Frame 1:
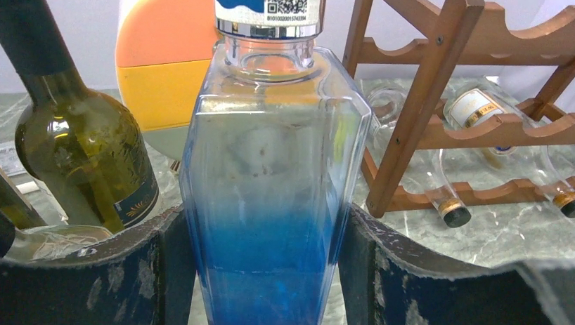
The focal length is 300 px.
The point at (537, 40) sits 257 millimeters from the camera.
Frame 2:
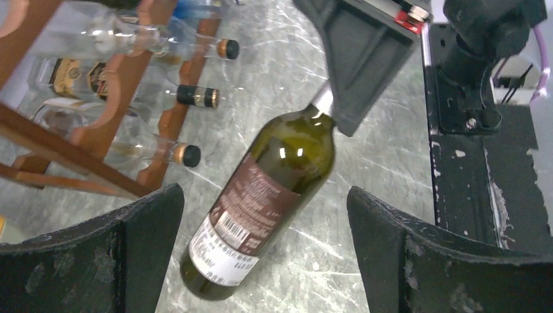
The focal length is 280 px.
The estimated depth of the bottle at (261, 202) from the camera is 224 millimeters.
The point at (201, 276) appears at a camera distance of 253 millimeters.
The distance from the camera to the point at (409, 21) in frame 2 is 181 millimeters.
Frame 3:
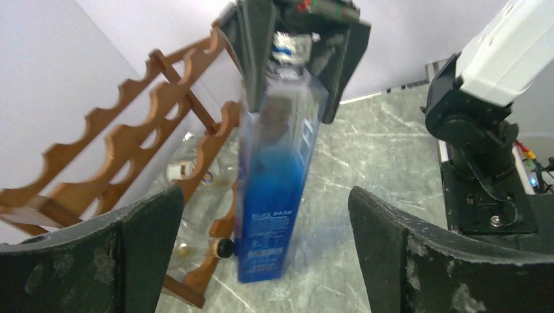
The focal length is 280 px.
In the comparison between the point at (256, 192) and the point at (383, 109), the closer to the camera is the point at (256, 192).
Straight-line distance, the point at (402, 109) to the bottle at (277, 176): 370 millimeters.
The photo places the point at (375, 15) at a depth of 534 millimeters.
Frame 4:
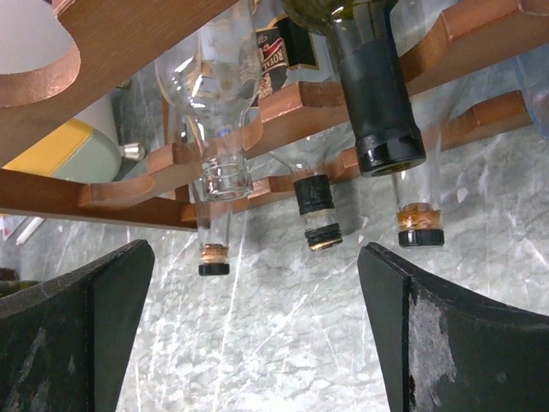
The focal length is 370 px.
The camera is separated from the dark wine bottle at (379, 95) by 166 millimeters.
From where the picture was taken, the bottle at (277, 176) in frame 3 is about 257 millimeters away.
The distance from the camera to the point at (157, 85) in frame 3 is 402 millimeters.
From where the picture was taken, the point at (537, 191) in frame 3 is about 325 millimeters away.
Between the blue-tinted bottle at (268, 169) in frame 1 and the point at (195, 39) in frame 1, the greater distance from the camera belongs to the point at (195, 39) in frame 1.
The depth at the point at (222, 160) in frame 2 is 405 millimeters.
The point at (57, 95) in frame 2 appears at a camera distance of 407 millimeters.
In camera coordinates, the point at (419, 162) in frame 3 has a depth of 425 millimeters.
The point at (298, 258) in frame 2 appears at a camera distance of 333 millimeters.
